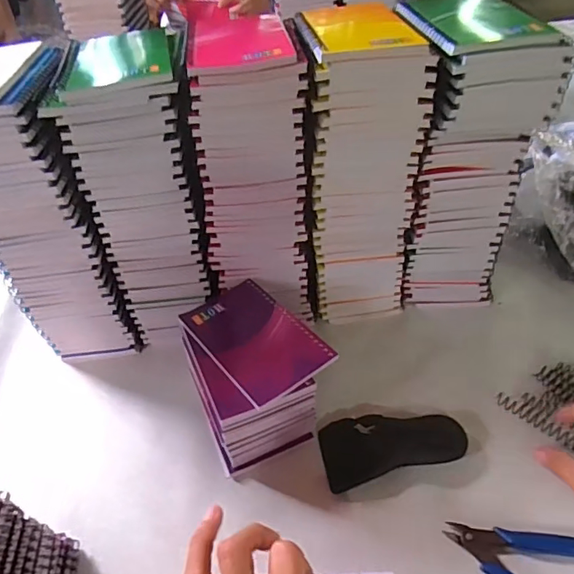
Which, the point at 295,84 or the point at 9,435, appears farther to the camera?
the point at 9,435

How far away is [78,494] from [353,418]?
244 mm

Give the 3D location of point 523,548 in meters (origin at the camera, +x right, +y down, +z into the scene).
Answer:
(0.174, 0.192, 0.357)

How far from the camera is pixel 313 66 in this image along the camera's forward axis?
1.183ft

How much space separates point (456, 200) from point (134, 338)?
355mm

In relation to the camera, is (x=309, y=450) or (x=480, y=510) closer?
(x=480, y=510)

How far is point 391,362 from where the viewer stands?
49.9 cm

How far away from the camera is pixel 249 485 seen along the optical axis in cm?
41.2

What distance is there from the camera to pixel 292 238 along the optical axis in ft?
1.48

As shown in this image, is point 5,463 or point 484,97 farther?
point 5,463

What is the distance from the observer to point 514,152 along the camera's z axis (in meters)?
0.42

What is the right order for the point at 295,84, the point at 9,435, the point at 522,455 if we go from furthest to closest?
the point at 9,435 > the point at 522,455 > the point at 295,84

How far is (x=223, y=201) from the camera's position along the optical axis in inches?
16.77

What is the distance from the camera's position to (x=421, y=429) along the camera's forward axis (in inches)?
16.42

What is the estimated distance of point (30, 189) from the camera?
0.39 m

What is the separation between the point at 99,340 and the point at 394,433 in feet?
1.04

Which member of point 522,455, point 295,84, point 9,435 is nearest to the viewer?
point 295,84

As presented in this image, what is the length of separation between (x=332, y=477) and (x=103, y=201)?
0.30m

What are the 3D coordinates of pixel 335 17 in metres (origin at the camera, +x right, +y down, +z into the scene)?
(0.043, -0.240, 0.432)

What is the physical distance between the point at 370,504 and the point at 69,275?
33.5 centimetres

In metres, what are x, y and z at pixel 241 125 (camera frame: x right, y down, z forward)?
(-0.036, -0.128, 0.384)

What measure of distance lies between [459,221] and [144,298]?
32.1cm

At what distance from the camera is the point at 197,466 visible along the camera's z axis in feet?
1.40
